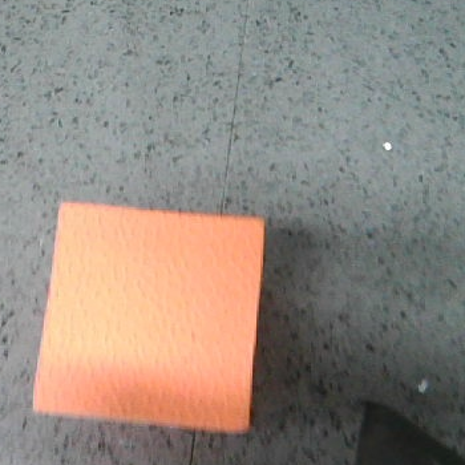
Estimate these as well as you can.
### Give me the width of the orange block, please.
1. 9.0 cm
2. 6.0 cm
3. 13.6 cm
2

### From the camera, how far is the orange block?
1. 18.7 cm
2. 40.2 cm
1

